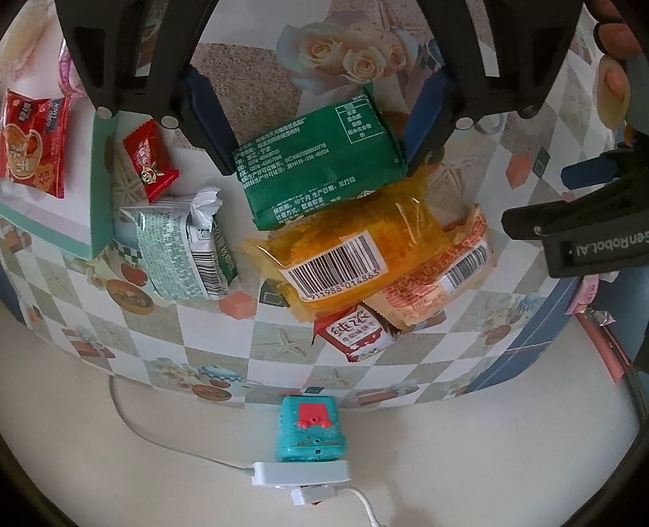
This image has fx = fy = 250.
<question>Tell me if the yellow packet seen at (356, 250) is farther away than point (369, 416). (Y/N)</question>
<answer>N</answer>
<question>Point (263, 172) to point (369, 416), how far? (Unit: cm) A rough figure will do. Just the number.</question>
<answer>39</answer>
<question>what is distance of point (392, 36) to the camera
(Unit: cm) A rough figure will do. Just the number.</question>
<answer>10</answer>
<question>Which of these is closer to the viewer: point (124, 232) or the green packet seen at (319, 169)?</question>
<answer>green packet seen at (319, 169)</answer>
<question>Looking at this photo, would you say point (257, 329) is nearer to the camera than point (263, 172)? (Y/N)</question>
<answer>N</answer>
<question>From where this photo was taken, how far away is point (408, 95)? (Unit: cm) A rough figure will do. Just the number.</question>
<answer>11</answer>
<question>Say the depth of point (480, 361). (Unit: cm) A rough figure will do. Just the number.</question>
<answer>30</answer>
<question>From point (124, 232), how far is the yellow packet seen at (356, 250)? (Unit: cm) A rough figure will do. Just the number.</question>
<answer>16</answer>
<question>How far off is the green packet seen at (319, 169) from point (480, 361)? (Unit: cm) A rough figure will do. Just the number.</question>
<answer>39</answer>
